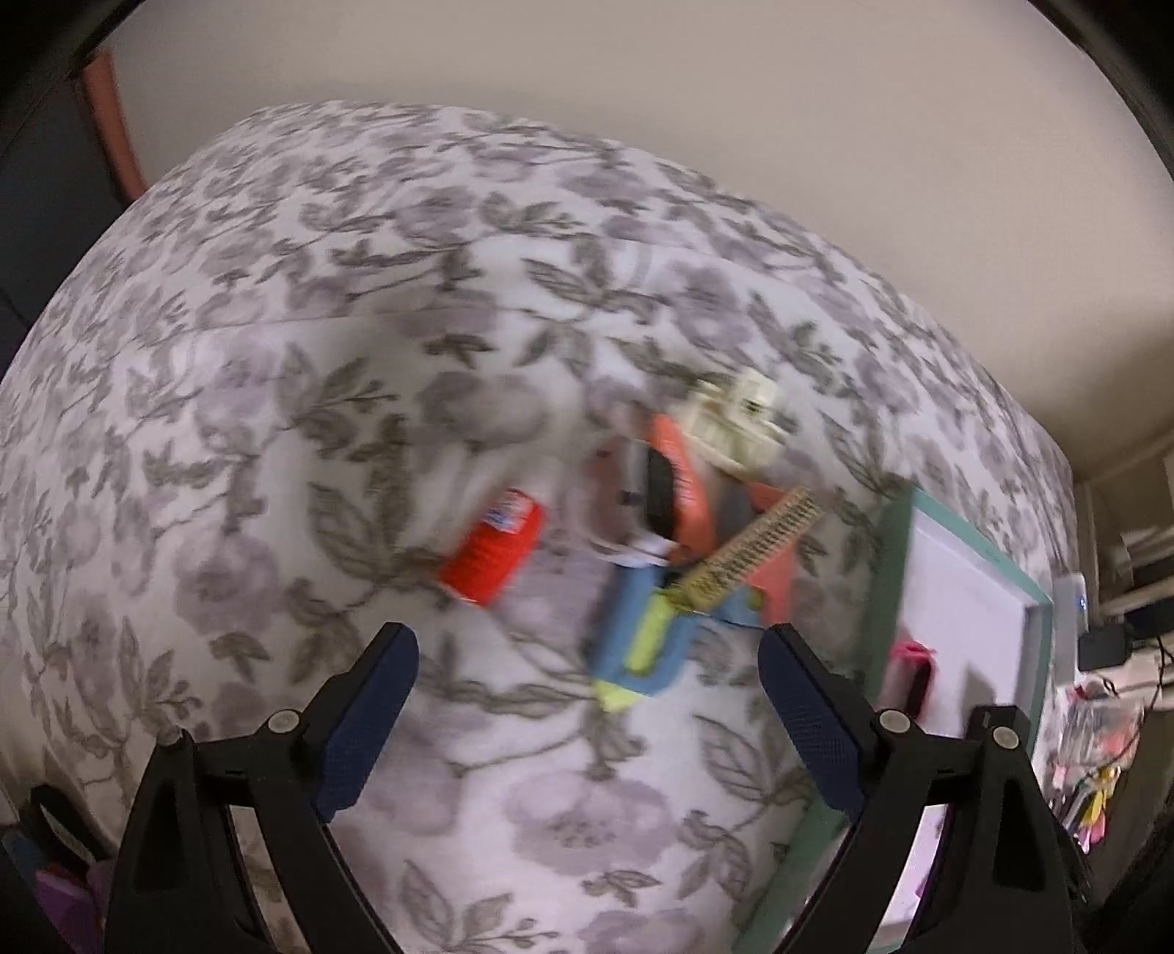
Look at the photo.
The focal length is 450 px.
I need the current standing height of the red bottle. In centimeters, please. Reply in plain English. It's 1.9 cm tall.
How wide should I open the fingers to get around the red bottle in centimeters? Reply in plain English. Around 2.5 cm across.
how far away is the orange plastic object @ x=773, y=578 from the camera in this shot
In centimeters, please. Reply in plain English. Depth: 19.7 cm.
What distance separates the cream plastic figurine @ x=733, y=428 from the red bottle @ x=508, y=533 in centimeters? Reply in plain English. Close to 11.6 cm.
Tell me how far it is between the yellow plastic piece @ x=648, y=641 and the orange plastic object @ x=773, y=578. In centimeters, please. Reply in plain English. Straight line: 6.7 cm.
